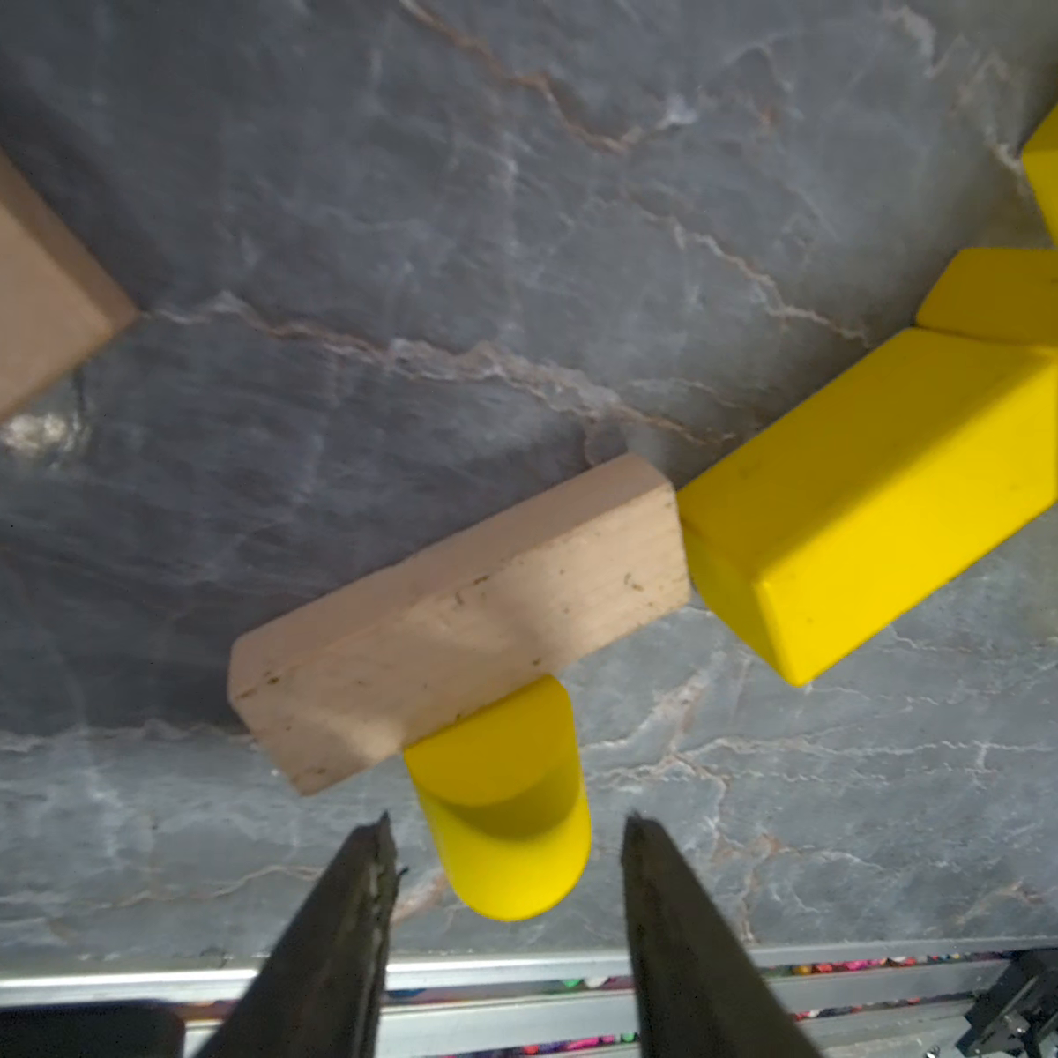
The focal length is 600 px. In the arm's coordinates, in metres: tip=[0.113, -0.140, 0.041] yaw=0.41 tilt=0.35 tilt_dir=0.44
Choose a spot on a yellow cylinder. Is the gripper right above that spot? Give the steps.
Yellow cylinder: pixel (495, 773)
Going straight down, the gripper lands at: (494, 857)
Error right in the image ≈ 0.002 m
Error up in the image ≈ 0.011 m
Image right, in the arm's axes = (cos(yaw), sin(yaw)) = (cos(0.41), sin(0.41)) = (0.917, 0.399)
Image up, in the arm's axes = (-sin(yaw), cos(yaw)) = (-0.399, 0.917)
Move = error right × image right + error up × image up = 0.002 × (0.917, 0.399) + 0.011 × (-0.399, 0.917) = (-0.003, 0.011) m
New position = tip + move = (0.113, -0.140) + (-0.003, 0.011) = (0.110, -0.129) m
Length of the move = √((-0.003)² + 0.011²) = 0.011 m
Lined up (within 0.02 m)? 0.011 < 0.02, so yes
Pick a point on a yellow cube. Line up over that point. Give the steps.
Yellow cube: pixel (906, 468)
Going straight down, the gripper lands at: (494, 857)
Error right in the image ≈ 0.069 m
Error up in the image ≈ 0.052 m
Image right, in the arm's axes = (cos(yaw), sin(yaw)) = (cos(0.41), sin(0.41)) = (0.917, 0.399)
Image up, in the arm's axes = (-sin(yaw), cos(yaw)) = (-0.399, 0.917)
Move = error right × image right + error up × image up = 0.069 × (0.917, 0.399) + 0.052 × (-0.399, 0.917) = (0.043, 0.075) m
New position = tip + move = (0.113, -0.140) + (0.043, 0.075) = (0.156, -0.065) m
Length of the move = √(0.043² + 0.075²) = 0.086 m
Lined up already (within 0.02 m)? 0.086 ≥ 0.02, so no
